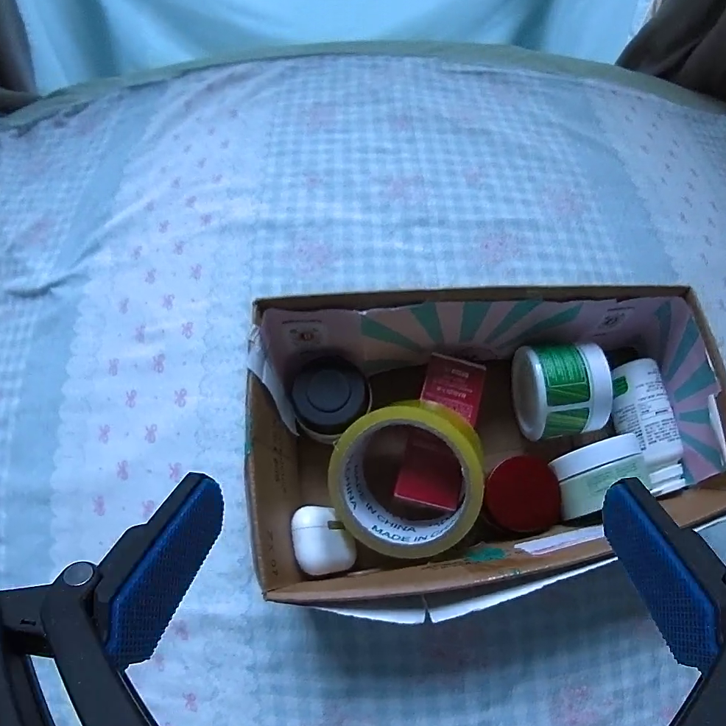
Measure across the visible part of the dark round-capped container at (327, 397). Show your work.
Physical span ≈ 5.2 cm
Edge pixels: (297, 419), (358, 370)
Span in pixels = sqrt((358 - 297)^2 + (419 - 370)^2) = 78 px
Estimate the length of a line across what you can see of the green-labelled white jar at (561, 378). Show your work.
Physical span ≈ 6.3 cm
Edge pixels: (559, 344), (565, 435)
Span in pixels = sqrt((565 - 559)^2 + (435 - 344)^2) = 91 px
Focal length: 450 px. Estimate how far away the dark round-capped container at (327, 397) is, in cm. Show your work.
Distance from the camera = focal length * physical span / span in pixels = 450 * 5.2 / 78 = 30.0 cm
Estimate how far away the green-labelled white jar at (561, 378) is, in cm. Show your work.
Distance from the camera = focal length * physical span / span in pixels = 450 * 6.3 / 91 = 31.2 cm
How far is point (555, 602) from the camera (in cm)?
28.6
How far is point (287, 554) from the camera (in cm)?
23.3
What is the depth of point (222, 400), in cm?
32.9
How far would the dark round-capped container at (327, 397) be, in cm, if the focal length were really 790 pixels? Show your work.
Distance from the camera = focal length * physical span / span in pixels = 790 * 5.2 / 78 = 52.7 cm
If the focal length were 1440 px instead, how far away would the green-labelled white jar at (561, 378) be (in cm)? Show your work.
Distance from the camera = focal length * physical span / span in pixels = 1440 * 6.3 / 91 = 99.7 cm
